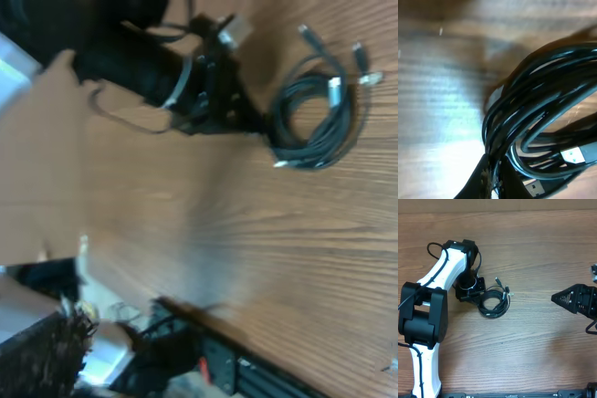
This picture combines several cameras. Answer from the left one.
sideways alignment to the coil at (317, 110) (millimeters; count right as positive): 77
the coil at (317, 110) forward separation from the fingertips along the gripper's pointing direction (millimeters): 340
